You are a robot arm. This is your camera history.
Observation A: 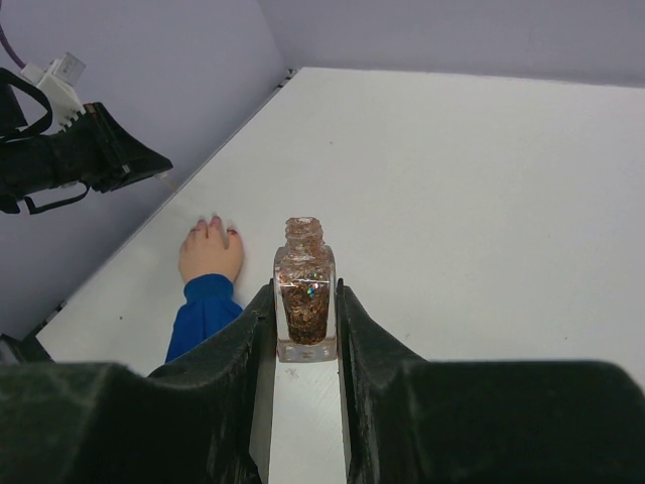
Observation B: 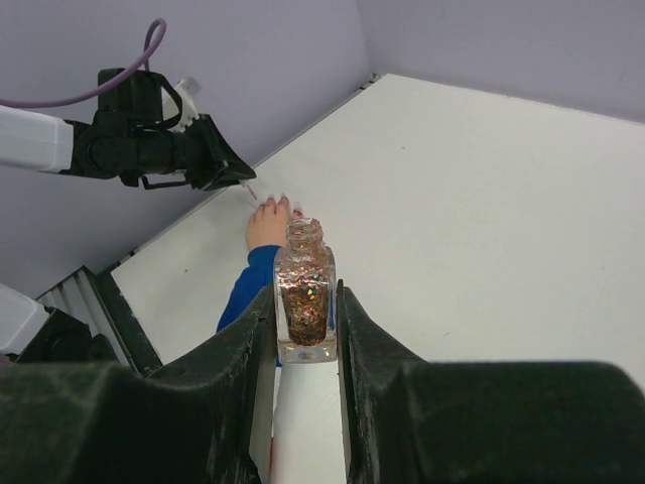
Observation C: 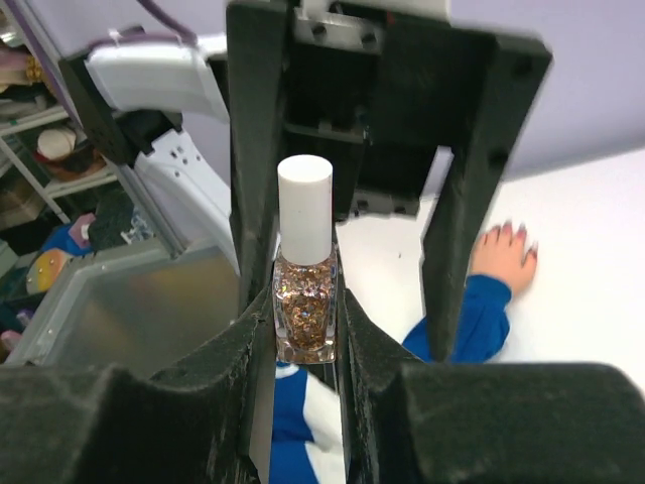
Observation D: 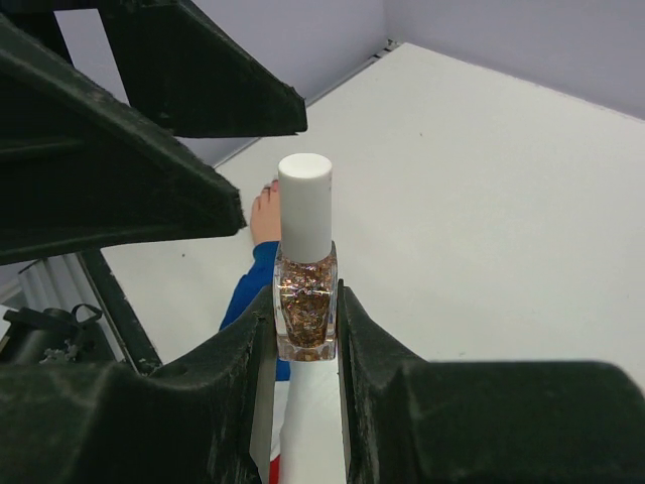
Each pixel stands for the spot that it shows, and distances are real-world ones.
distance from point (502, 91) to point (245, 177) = 17.9 in
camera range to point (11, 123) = 3.1 in
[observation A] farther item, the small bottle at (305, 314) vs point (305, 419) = Point (305, 419)
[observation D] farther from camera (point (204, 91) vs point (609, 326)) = Point (609, 326)
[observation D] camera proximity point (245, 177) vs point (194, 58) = Point (194, 58)
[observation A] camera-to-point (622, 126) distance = 18.9 in
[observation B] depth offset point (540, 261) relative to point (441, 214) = -3.7 in
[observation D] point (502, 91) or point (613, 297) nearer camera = Point (613, 297)
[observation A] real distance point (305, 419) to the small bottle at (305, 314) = 11.9 in
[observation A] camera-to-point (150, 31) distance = 25.4 in
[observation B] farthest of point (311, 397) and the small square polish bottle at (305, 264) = Point (311, 397)
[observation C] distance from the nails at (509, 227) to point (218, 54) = 20.2 in
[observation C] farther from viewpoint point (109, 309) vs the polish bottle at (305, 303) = Point (109, 309)
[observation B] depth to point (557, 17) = 22.0 in
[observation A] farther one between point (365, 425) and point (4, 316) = Point (4, 316)
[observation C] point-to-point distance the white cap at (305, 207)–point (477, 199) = 3.0 in
